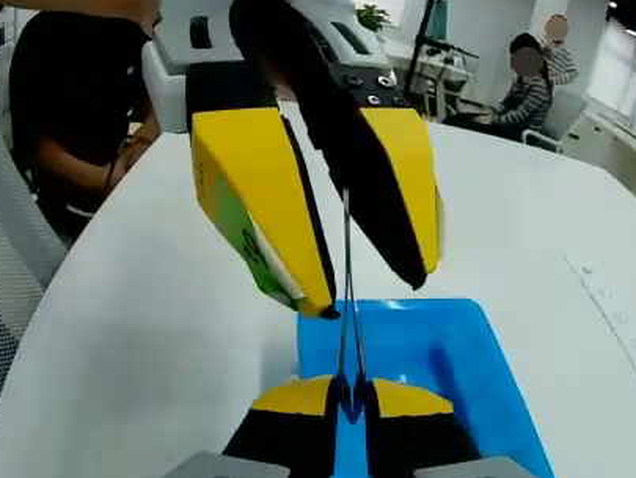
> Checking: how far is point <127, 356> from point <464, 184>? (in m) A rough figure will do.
0.48m.
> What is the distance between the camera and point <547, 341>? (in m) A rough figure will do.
0.24m.
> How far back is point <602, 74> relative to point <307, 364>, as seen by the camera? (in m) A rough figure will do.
2.82m.
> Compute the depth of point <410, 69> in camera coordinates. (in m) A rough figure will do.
1.71m.
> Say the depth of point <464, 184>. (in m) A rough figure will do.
0.47m.
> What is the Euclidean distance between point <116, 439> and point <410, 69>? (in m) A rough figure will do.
2.03m.
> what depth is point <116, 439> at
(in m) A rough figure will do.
0.15m.
